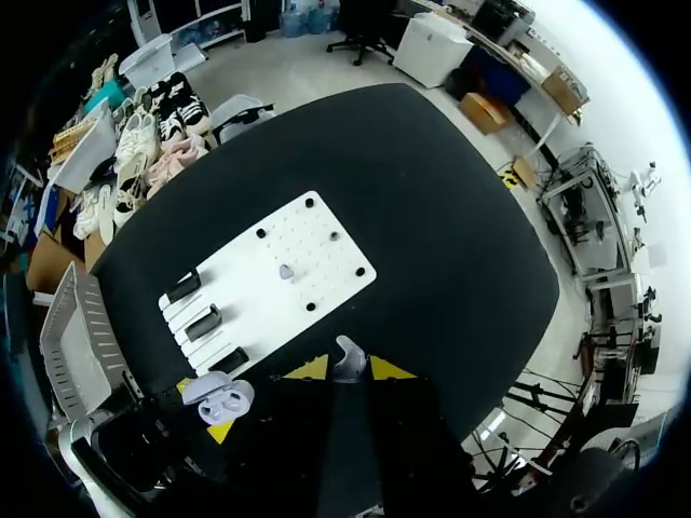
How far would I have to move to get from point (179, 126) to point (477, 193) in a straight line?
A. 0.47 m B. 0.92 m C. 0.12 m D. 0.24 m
B
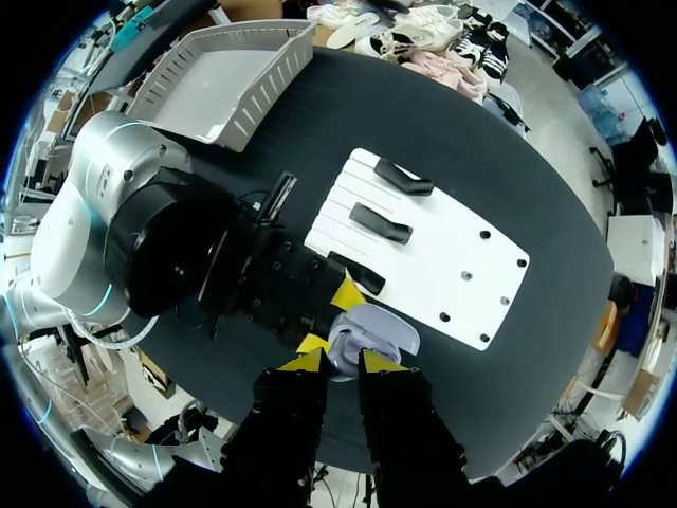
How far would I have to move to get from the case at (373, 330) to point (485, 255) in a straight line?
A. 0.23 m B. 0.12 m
A
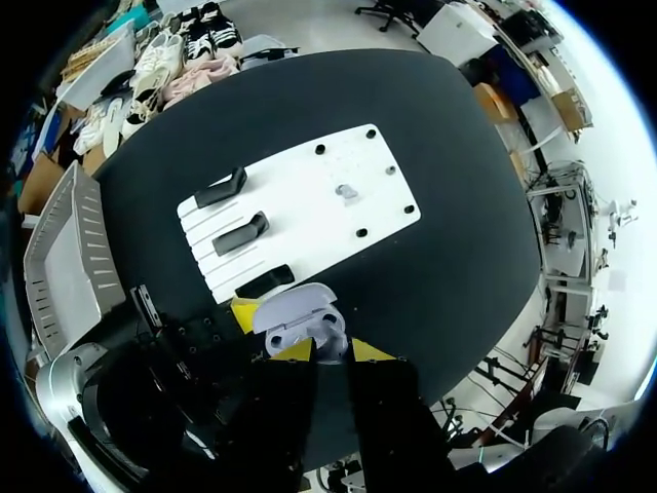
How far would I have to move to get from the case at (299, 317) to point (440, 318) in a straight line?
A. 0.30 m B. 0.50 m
A
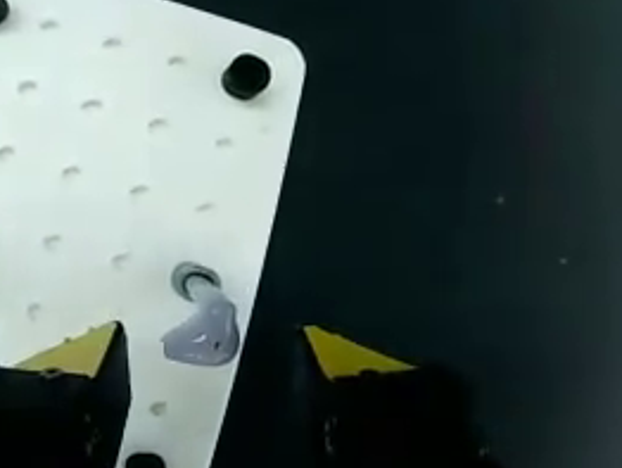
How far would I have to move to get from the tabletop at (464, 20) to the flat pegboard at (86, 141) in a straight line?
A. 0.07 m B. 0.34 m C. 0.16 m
C
